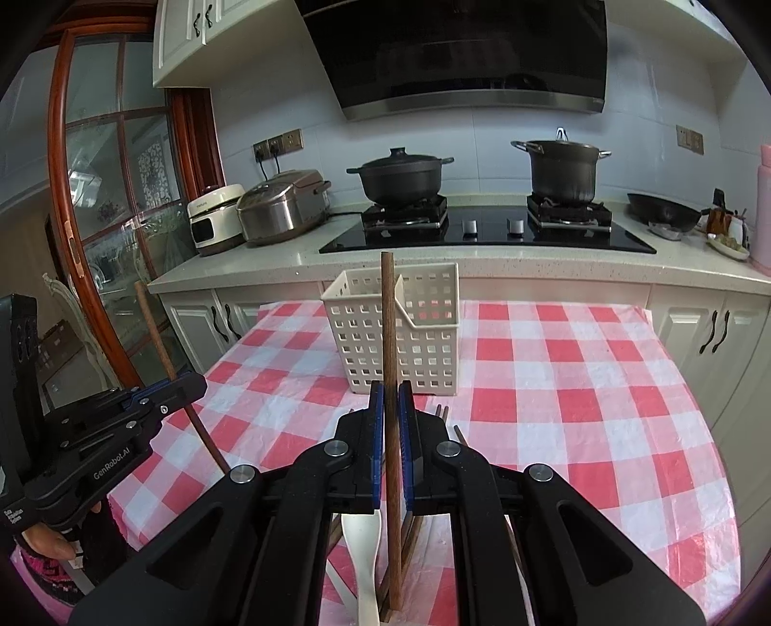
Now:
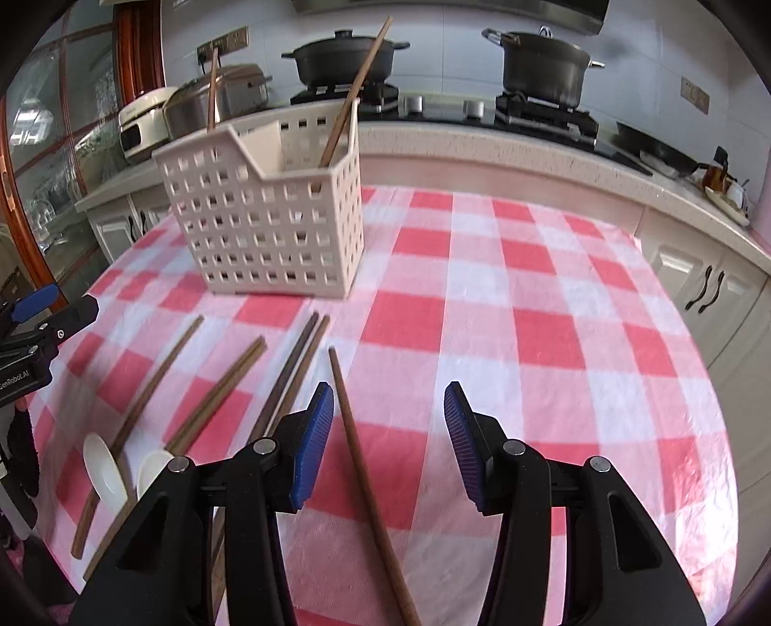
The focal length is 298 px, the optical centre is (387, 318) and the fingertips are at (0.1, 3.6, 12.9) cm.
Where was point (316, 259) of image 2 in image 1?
[440, 373]
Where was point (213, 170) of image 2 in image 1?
[375, 317]
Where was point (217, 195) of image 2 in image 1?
[375, 333]
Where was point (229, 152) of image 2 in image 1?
[389, 308]
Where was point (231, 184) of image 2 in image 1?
[388, 328]
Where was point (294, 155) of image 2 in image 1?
[412, 298]
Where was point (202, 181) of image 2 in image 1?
[364, 323]
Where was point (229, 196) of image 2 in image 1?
[385, 334]
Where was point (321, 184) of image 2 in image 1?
[450, 332]
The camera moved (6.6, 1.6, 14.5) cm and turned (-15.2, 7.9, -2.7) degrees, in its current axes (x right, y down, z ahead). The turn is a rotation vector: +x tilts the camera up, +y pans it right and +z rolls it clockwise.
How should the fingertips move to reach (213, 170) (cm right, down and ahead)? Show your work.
Same point in image 1: (375, 317)
Lens distortion: too large to triangulate
Depth ≈ 16.1 cm
Right of the camera ≈ -12.0 cm
Down from the camera ≈ -10.2 cm
Offset = (right, down, depth) - fingertips = (-12.0, -10.2, 16.1) - (0.1, 3.6, 12.9) = (-12.1, -13.8, 3.2) cm
Would the fingertips close on that exact spot? no
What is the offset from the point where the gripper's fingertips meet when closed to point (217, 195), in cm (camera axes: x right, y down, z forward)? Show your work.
Same point in image 1: (375, 333)
Lens distortion: too large to triangulate
Depth ≈ 17.6 cm
Right of the camera ≈ -12.3 cm
Down from the camera ≈ -8.9 cm
Offset = (right, down, depth) - fingertips = (-12.3, -8.9, 17.6) - (0.1, 3.6, 12.9) = (-12.4, -12.5, 4.7) cm
Would the fingertips close on that exact spot? no
